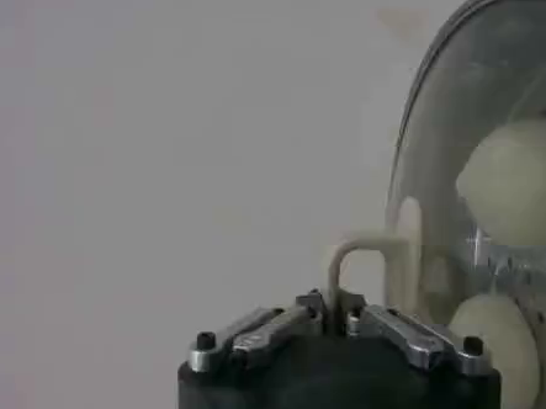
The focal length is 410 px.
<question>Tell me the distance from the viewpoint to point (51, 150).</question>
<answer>Point (51, 150) lies at roughly 53.7 centimeters from the camera.</answer>
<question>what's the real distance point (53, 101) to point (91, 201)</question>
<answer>The estimated distance from point (91, 201) to point (53, 101) is 13.7 centimeters.</answer>
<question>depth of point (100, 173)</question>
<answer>Looking through the camera, point (100, 173) is about 53.4 centimeters away.</answer>
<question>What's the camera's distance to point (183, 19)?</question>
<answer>Judging by eye, point (183, 19) is 53.7 centimeters from the camera.</answer>
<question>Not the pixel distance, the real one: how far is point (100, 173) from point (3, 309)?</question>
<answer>From point (100, 173) to point (3, 309) it is 20.7 centimeters.</answer>
